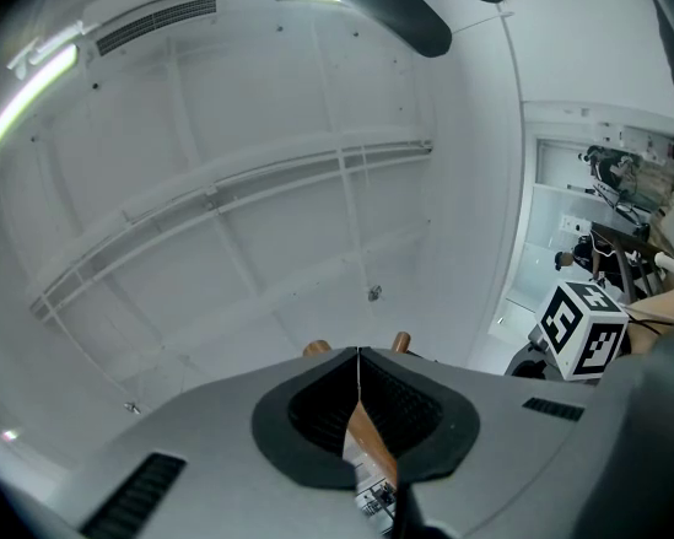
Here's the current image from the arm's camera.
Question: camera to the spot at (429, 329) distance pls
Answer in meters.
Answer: Its depth is about 4.017 meters.

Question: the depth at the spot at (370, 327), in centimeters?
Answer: 321.2 centimeters or so.

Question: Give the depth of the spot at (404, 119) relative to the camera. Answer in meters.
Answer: That's 1.880 meters.

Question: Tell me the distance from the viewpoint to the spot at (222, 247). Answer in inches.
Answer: It's roughly 68.3 inches from the lens.

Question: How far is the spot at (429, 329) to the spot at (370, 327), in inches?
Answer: About 71.9 inches, straight-line.

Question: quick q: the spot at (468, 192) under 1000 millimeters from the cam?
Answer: no

